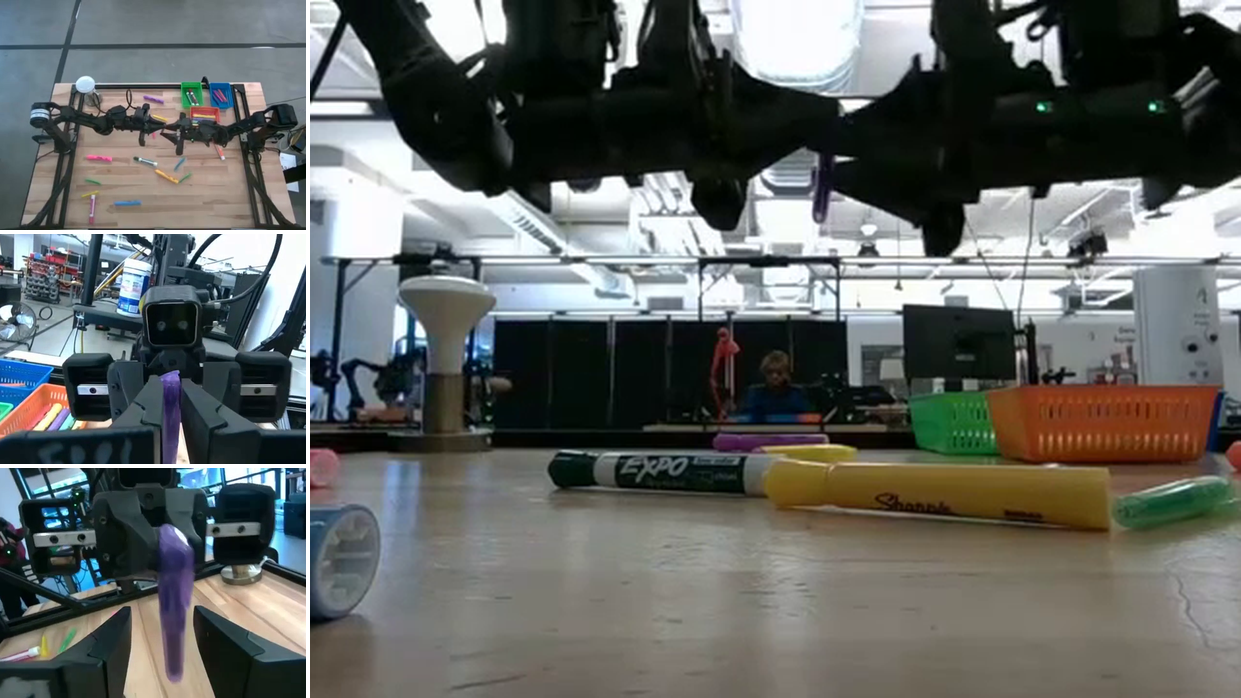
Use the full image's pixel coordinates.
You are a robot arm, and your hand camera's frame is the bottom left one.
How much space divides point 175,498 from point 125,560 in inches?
2.08

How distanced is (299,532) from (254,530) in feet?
11.433

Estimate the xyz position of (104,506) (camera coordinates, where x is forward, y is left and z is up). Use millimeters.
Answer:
(129, 30, 48)

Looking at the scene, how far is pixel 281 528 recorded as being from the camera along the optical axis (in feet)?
11.235

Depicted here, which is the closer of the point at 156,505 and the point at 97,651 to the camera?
the point at 97,651

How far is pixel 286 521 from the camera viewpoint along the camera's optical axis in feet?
10.322

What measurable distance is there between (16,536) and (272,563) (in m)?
1.700

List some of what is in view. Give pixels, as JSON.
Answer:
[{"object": "purple marker", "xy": [173, 596]}]

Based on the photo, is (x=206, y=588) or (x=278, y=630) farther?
(x=206, y=588)

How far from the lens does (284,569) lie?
504 mm

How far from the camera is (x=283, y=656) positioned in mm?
62

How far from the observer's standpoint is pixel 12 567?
1.538 meters

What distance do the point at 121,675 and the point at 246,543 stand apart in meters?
0.147

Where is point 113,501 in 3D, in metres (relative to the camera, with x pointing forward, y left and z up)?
(0.126, 0.025, 0.050)

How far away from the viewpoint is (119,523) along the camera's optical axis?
4.49 inches

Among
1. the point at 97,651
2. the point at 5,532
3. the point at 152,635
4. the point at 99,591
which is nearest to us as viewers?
the point at 97,651

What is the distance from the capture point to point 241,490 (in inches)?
6.12

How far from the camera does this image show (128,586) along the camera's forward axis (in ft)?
1.907
